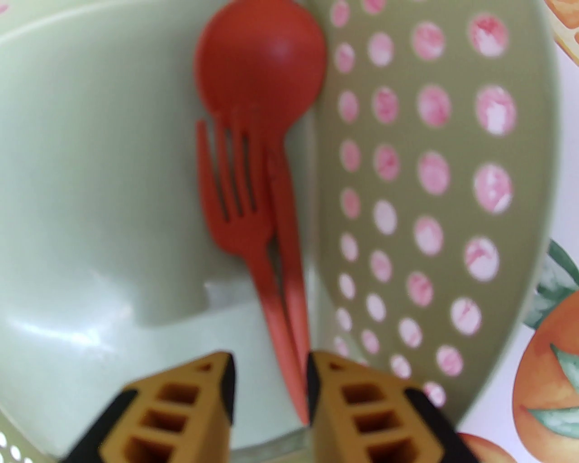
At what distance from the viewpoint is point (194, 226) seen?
96 millimetres

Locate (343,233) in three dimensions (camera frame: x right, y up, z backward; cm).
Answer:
(2.3, -0.5, -9.5)

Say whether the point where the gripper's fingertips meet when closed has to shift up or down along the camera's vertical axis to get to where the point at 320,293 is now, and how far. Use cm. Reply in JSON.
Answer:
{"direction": "up", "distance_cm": 1.9}

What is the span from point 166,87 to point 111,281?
66 millimetres

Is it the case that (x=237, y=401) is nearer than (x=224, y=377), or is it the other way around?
(x=224, y=377)

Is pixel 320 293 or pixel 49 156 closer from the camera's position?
pixel 49 156

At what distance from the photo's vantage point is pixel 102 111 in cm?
7.6

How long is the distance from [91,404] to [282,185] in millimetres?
134

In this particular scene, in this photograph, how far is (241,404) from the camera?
129 millimetres

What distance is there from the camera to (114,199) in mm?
85

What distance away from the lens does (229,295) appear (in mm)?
108

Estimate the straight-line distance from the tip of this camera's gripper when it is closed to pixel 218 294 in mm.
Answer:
35

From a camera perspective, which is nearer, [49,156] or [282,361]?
[49,156]

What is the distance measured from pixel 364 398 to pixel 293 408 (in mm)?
92

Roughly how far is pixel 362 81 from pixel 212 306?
0.090 meters

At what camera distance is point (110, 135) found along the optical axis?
0.259ft

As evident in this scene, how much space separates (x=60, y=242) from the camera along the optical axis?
0.081 meters

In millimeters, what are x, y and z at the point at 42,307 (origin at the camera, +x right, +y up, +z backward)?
(-87, -34, -83)

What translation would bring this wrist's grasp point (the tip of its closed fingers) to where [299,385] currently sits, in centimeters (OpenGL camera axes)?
(1.1, -3.1, -3.7)

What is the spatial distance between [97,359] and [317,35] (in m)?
0.141

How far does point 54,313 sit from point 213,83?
9.9cm

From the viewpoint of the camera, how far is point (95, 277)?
0.089 metres

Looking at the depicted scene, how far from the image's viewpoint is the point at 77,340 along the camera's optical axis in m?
0.091

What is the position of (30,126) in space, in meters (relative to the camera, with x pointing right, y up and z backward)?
(-0.076, 0.029, -0.067)

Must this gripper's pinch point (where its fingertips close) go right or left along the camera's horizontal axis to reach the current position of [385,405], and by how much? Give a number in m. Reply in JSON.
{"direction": "right", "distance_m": 0.024}
